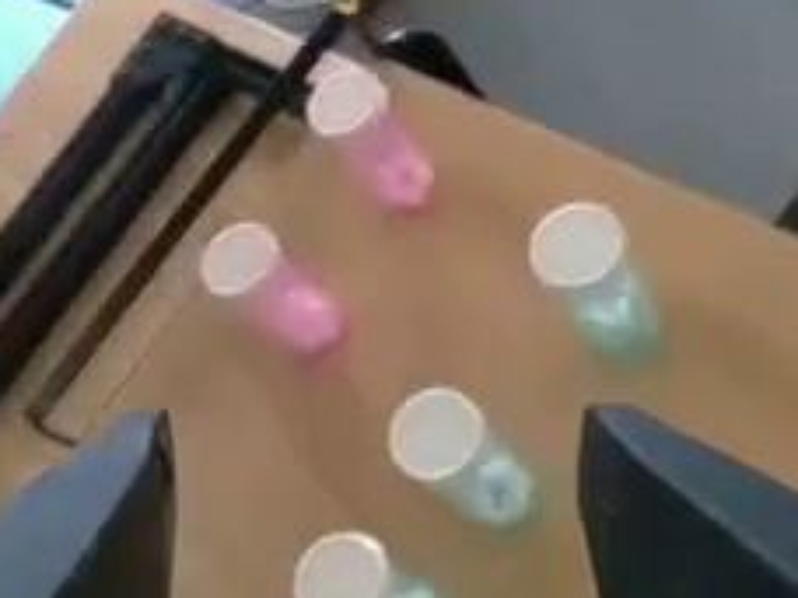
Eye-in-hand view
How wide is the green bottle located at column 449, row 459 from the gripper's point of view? 23mm, roughly.
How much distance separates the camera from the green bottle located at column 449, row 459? Roughly 306mm from the viewpoint.
